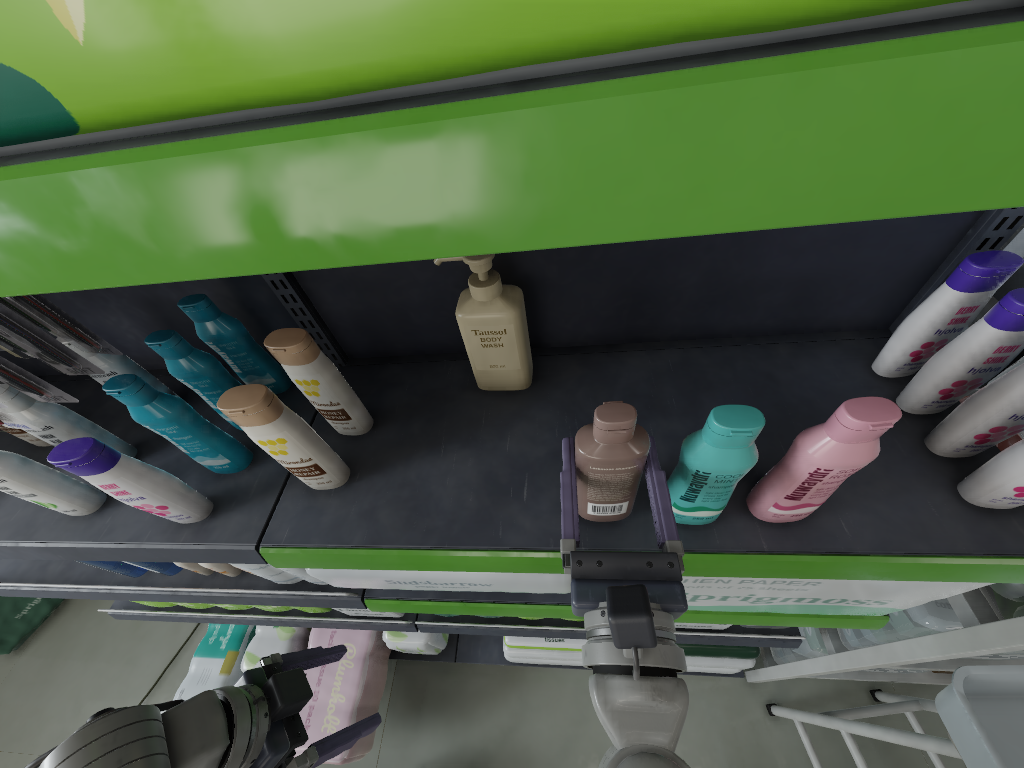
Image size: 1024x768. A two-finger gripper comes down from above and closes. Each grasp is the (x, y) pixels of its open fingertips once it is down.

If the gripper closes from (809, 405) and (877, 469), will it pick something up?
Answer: Yes

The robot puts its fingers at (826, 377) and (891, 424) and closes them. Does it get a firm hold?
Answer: No

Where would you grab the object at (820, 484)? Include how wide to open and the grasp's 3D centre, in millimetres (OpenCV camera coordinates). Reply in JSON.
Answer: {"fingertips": [[818, 412], [880, 454]], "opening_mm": 50, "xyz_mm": [274, 40, 321]}

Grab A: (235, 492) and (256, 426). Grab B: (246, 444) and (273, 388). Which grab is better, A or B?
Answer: B

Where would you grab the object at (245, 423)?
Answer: [[241, 445], [280, 388]]

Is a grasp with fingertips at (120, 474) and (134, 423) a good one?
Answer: No

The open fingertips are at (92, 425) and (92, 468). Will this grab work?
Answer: No

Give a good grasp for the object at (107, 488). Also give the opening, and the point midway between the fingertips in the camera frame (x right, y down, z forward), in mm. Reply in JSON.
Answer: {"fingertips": [[84, 487], [115, 444]], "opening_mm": 52, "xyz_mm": [-446, 88, 425]}

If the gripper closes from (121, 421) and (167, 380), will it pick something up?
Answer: Yes

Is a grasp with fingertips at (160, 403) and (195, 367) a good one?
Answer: No

